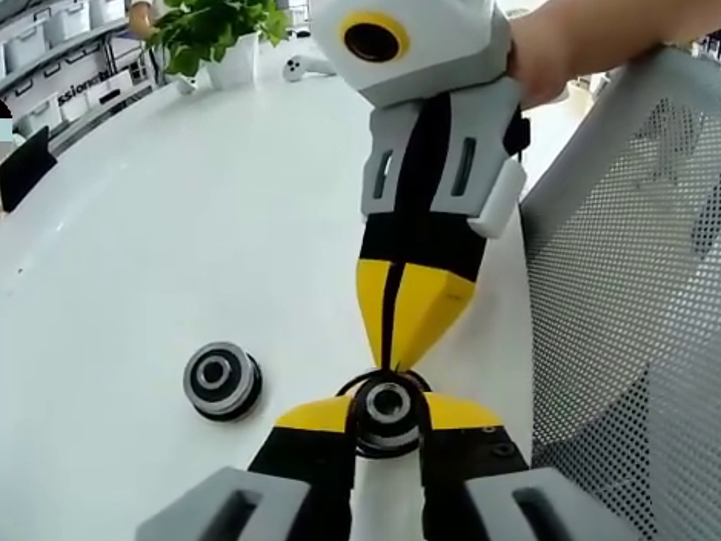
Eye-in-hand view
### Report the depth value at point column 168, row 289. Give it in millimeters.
Around 224 millimetres

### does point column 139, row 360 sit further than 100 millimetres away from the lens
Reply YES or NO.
YES

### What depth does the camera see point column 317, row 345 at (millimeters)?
Around 183 millimetres

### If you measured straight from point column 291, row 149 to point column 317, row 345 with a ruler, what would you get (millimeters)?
Around 263 millimetres

